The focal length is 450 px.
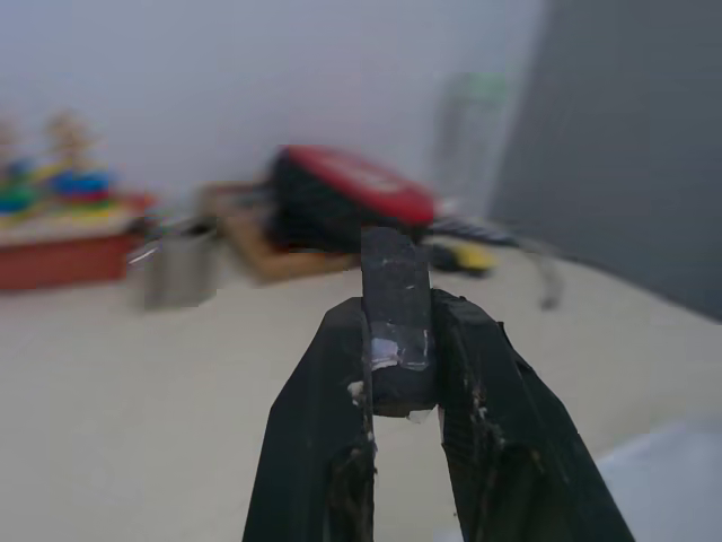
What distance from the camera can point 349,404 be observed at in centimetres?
6.4

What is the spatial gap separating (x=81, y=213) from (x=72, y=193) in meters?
0.022

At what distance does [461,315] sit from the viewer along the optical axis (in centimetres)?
8.1

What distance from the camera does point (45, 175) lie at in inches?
17.78

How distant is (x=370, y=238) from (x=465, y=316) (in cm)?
3.5

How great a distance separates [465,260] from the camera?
0.600 m

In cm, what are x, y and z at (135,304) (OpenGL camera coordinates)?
(-21.9, -3.0, -42.9)

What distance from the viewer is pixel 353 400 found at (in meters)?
0.064

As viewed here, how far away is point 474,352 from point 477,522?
2.6cm

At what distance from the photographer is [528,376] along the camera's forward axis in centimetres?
6.8

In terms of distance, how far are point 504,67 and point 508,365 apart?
37.21 inches

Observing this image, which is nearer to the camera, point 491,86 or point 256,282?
point 256,282

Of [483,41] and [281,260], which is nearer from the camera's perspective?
[281,260]

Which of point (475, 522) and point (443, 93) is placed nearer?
point (475, 522)

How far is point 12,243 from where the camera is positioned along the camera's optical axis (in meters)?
0.408

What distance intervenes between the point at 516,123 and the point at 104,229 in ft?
2.538

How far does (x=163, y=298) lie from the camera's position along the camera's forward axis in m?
0.437

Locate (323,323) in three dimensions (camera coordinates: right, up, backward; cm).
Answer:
(-0.7, -0.9, -8.2)

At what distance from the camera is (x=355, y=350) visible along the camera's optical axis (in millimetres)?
73

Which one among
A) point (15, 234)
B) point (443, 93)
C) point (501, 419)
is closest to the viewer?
point (501, 419)

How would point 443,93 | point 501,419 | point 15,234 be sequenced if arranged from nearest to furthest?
point 501,419, point 15,234, point 443,93

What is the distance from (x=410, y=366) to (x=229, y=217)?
50.9 centimetres

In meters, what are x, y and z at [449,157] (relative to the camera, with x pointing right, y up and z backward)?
(0.158, 0.208, -0.802)
